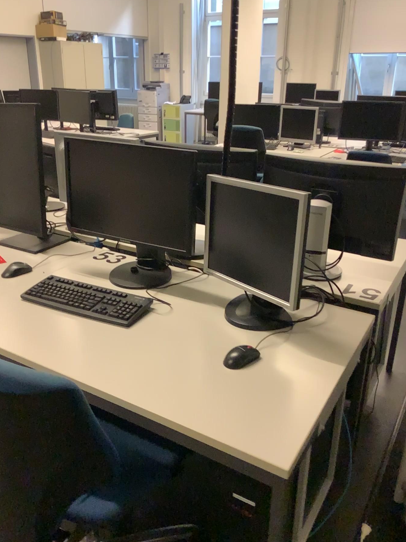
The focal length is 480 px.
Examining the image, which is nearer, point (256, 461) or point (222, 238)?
point (256, 461)

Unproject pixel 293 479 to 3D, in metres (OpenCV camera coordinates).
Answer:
(0.20, 0.47, 1.09)

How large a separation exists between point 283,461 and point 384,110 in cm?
421

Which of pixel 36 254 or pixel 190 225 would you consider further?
pixel 36 254

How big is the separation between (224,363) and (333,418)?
549mm

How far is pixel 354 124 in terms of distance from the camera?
15.1 feet

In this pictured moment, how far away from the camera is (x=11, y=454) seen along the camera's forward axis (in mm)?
1094

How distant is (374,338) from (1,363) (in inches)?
50.9

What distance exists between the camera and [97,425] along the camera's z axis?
1.04 m

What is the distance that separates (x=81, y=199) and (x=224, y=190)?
2.04ft

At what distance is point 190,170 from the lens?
5.40 ft

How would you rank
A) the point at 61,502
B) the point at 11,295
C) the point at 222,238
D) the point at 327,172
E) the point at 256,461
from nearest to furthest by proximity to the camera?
the point at 256,461, the point at 61,502, the point at 222,238, the point at 11,295, the point at 327,172

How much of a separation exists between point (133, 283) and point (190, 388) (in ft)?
2.24

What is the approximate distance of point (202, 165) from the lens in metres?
1.73

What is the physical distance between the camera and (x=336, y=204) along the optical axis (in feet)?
6.12

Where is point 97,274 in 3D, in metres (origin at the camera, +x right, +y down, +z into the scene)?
(-0.42, 0.02, 1.92)

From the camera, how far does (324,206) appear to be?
1350mm

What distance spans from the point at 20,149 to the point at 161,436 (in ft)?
4.54

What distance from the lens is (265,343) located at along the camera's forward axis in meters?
1.47

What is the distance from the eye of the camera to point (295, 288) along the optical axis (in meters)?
1.41

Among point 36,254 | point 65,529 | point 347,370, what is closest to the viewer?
point 65,529

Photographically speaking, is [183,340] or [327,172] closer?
[183,340]

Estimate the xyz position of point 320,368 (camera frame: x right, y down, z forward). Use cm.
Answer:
(32, 27, 134)
